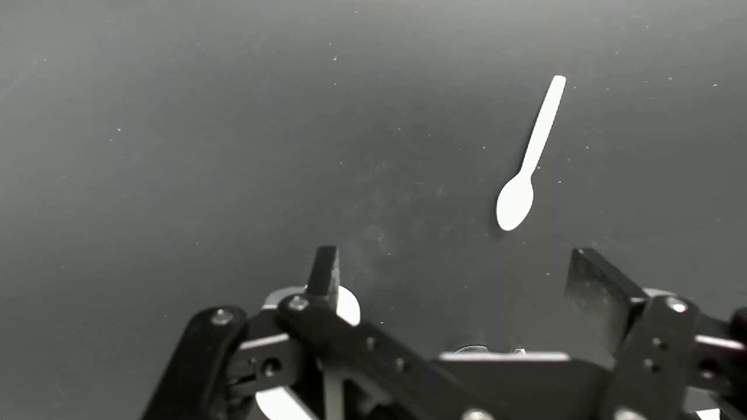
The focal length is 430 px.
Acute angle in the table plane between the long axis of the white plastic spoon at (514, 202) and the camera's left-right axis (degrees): 73°
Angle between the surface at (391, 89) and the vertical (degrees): 90°
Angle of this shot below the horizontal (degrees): 68°
